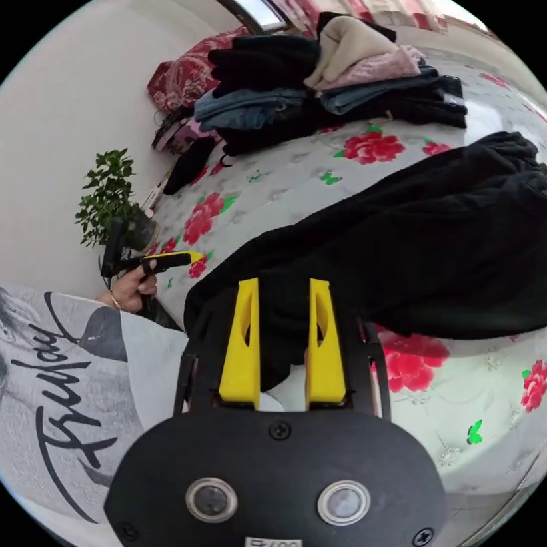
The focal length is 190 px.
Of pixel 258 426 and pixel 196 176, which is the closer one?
pixel 258 426

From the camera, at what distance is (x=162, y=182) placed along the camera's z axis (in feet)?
4.112

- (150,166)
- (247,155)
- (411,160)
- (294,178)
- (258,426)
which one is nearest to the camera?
(258,426)

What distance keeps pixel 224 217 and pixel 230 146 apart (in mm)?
350

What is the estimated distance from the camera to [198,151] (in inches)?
37.41

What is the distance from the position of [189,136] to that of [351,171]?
115.3 cm

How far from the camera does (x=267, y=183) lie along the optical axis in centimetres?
56.3

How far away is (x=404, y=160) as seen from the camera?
0.350m

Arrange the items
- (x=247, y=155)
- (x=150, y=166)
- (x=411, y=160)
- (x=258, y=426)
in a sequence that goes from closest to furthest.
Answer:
(x=258, y=426)
(x=411, y=160)
(x=247, y=155)
(x=150, y=166)

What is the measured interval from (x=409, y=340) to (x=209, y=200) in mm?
789

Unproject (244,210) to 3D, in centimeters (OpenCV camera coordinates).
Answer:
(-9.2, -19.9, 56.7)

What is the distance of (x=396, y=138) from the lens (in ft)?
1.255

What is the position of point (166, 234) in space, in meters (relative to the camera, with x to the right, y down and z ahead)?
(-0.544, -0.206, 0.852)

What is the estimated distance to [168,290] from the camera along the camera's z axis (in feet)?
2.077

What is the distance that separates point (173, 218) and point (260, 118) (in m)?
0.638

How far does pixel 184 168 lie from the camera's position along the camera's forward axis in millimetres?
938

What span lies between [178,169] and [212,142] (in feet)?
0.934

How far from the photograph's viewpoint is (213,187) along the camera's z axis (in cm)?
75.3

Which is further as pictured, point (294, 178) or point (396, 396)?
point (294, 178)

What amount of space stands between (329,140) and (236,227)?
0.417m

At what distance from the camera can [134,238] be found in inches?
32.53

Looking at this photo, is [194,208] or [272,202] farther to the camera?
[194,208]

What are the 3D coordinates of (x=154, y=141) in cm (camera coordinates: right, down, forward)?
(-87.4, -99.5, 103.1)
